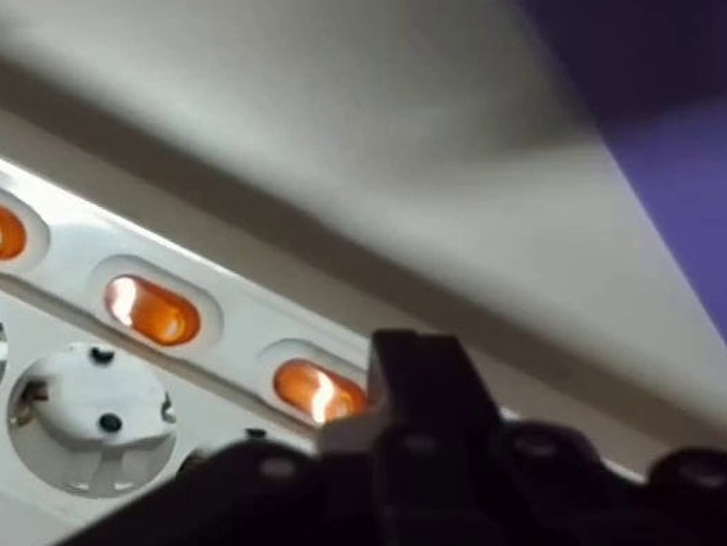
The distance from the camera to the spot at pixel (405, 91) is 247 mm.
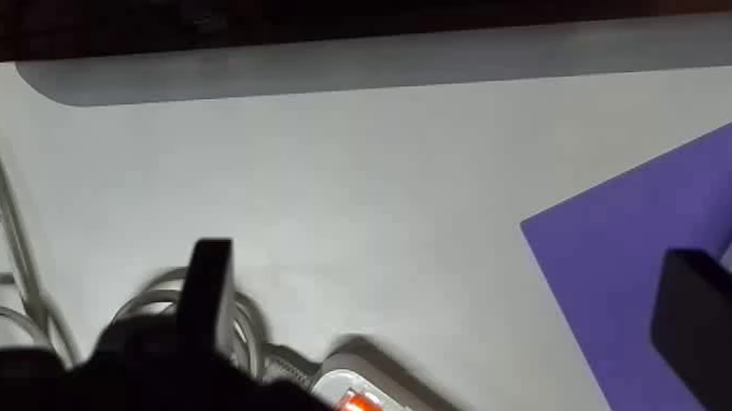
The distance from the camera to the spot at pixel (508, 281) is 541 mm.
